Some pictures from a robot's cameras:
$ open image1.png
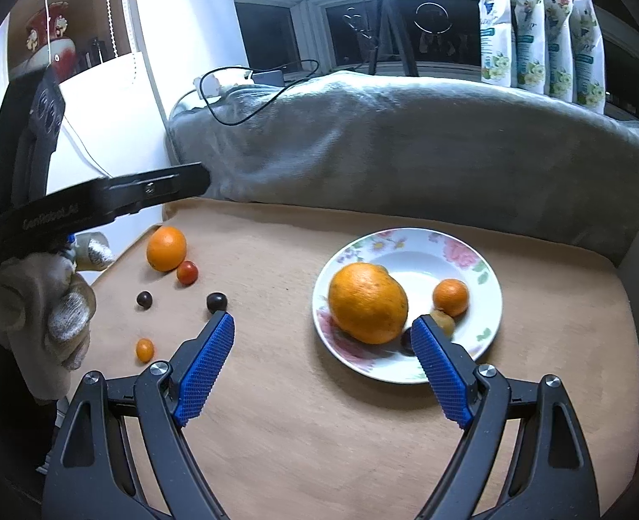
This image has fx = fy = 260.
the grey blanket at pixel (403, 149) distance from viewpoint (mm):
263
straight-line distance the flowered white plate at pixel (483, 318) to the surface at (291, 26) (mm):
1137
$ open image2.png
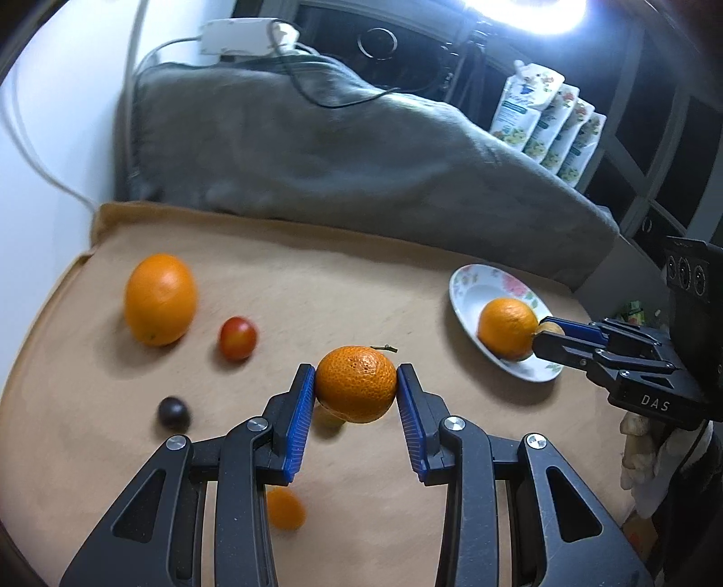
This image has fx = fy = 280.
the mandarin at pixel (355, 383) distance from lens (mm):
103
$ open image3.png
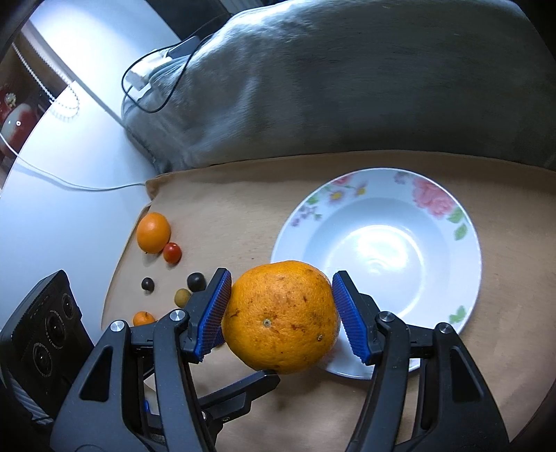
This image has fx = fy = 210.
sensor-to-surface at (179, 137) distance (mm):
314
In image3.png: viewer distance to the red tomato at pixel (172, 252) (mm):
303
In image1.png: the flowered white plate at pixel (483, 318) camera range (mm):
193
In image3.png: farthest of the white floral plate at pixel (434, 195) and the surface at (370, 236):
surface at (370, 236)
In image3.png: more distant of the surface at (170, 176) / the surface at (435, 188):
surface at (170, 176)
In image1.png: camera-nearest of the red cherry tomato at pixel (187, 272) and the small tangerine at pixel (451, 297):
small tangerine
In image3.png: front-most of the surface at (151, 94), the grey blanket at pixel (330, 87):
grey blanket at pixel (330, 87)
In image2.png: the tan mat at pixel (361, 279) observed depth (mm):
308
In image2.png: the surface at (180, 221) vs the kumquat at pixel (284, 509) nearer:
kumquat at pixel (284, 509)
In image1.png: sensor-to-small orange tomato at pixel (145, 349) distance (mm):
243
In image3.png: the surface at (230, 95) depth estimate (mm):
207
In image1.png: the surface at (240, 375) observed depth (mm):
225
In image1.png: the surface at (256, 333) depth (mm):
261
